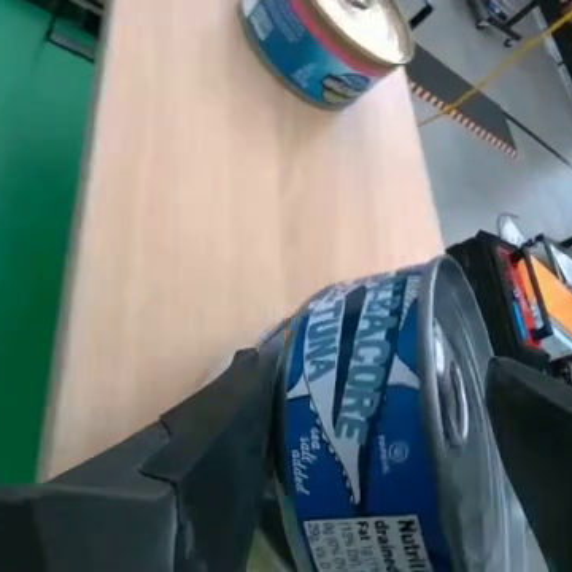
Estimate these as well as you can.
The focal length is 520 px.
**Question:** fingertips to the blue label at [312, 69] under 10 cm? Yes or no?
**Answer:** no

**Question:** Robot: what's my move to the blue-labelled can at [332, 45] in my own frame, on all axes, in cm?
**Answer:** left by 1.6 cm, up by 7.8 cm, forward by 17.1 cm

